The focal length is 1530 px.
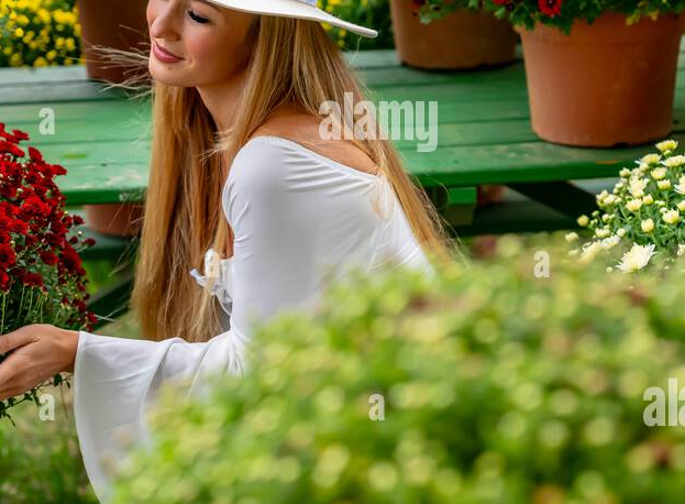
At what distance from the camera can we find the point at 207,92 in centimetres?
262

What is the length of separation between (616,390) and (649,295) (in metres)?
0.15

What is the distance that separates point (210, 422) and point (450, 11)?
93.5 inches

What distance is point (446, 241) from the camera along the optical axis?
2948 millimetres

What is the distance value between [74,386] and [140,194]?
1.01 m

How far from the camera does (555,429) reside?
1.21 meters

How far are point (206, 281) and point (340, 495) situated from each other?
4.86ft

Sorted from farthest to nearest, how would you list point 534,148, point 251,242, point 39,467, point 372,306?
point 39,467 > point 534,148 > point 251,242 > point 372,306

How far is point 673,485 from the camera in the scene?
1186mm

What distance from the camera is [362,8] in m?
4.26

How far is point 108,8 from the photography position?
4163 mm

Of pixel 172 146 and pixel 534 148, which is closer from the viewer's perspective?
pixel 172 146

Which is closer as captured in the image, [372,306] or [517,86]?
[372,306]

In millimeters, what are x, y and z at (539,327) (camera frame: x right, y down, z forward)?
(169, 65, 1315)

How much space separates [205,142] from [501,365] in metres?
1.59

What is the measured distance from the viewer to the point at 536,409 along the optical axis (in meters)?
1.22

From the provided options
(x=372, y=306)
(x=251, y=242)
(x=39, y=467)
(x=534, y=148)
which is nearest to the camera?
(x=372, y=306)

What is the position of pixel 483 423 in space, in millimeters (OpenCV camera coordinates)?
(114, 138, 1240)

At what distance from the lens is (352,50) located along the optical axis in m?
4.50

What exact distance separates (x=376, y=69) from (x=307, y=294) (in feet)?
6.07

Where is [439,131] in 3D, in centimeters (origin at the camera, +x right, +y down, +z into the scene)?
(23, -29, 363)

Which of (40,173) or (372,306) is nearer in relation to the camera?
(372,306)

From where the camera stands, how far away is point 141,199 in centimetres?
347
